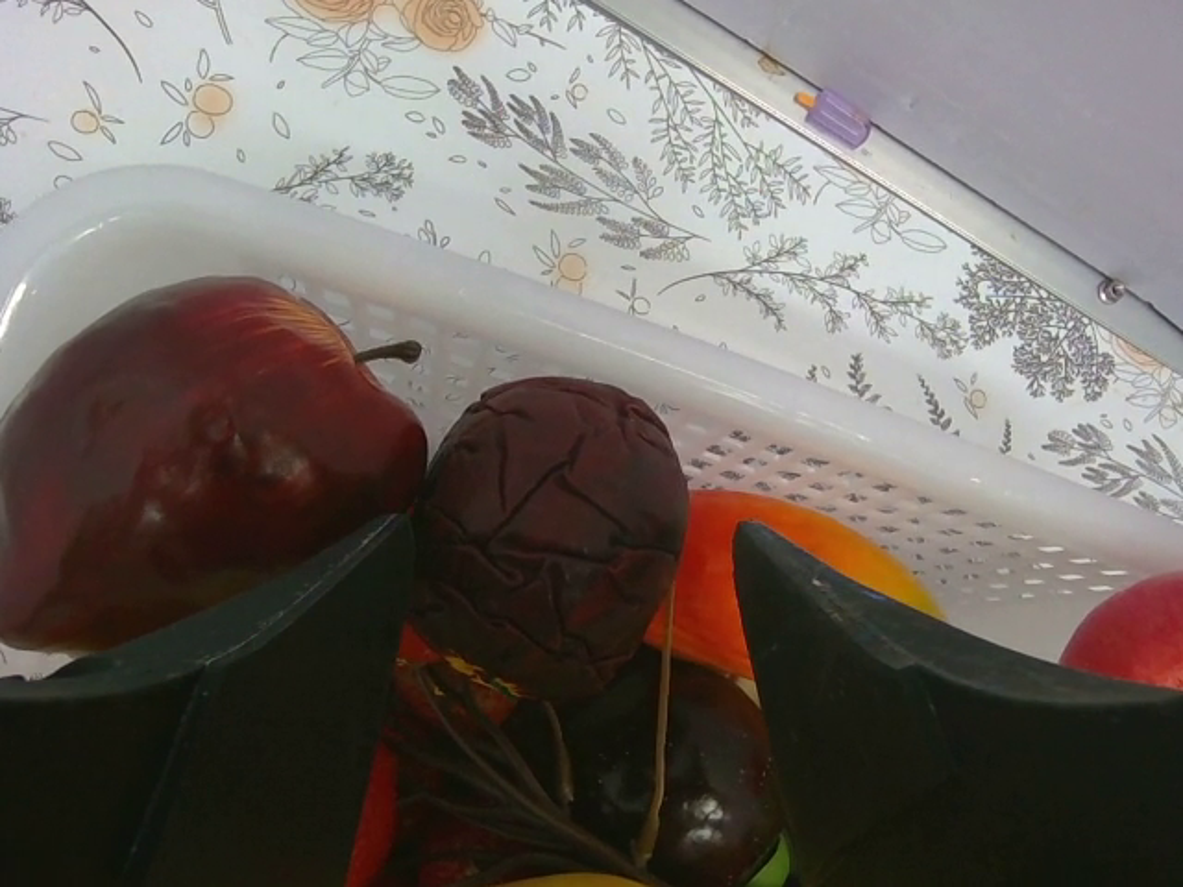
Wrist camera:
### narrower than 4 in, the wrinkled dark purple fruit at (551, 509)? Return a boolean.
true

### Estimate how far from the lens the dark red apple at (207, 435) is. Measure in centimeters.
That's 12.3 cm.

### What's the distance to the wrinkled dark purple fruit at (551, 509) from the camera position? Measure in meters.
Looks like 0.138 m.

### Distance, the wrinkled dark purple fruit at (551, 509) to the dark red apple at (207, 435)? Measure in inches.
Best guess: 2.4 in.

